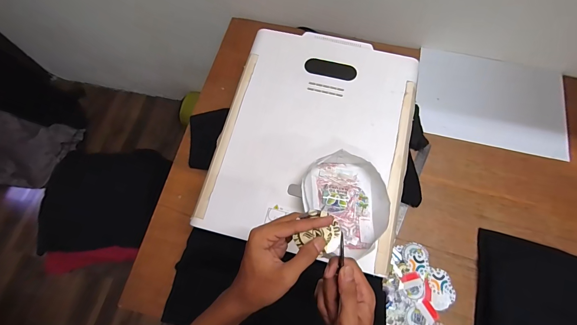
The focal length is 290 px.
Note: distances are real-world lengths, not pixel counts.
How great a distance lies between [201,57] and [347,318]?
1820 mm

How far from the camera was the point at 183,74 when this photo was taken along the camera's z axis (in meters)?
1.839

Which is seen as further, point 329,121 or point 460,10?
point 460,10

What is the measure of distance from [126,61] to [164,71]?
0.681 feet

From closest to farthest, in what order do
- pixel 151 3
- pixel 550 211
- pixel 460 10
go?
pixel 550 211 → pixel 460 10 → pixel 151 3

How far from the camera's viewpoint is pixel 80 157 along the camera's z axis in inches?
38.60

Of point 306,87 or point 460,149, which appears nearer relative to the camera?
point 306,87

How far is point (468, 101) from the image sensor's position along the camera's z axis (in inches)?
35.18

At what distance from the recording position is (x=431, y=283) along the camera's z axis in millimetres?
696

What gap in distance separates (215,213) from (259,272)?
0.278 metres

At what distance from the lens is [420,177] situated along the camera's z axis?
2.537 feet

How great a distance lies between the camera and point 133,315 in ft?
4.480

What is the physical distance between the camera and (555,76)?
2.739 feet

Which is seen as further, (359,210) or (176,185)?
(176,185)

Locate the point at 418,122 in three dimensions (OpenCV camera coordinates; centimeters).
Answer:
(36.6, -11.3, 82.1)

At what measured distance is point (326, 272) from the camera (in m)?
0.368

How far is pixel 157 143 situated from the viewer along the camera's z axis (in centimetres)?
178.8

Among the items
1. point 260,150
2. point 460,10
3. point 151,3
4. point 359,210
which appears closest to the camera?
point 359,210

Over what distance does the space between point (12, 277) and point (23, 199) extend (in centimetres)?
40.2

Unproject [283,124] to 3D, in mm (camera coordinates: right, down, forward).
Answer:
(-11, -85, 652)

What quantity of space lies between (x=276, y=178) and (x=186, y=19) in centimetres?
155.3

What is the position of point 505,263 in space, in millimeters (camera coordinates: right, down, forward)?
(526, 245, 708)

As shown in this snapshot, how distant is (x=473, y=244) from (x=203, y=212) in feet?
2.129
